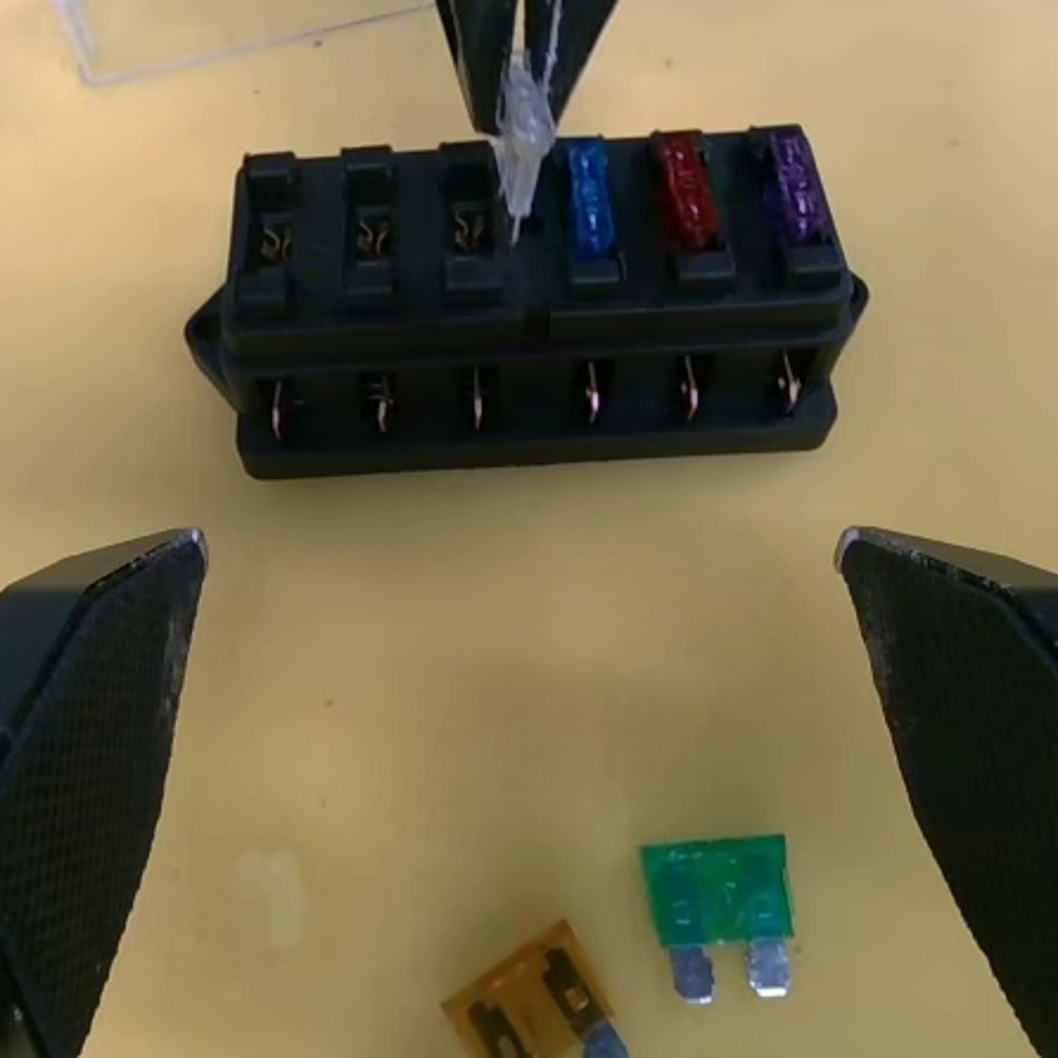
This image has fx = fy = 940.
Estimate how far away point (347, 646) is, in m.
0.142
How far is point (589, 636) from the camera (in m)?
0.141
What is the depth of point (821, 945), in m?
0.117
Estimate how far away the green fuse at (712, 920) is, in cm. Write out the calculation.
Real size ≈ 1.7 cm
Endpoints: (656, 925), (791, 915)
Size in pixels = √((791 - 656)² + (925 - 915)²) = 135 px
Distance = focal length × real size / size in pixels = 940 × 1.7 / 135 = 11.8 cm
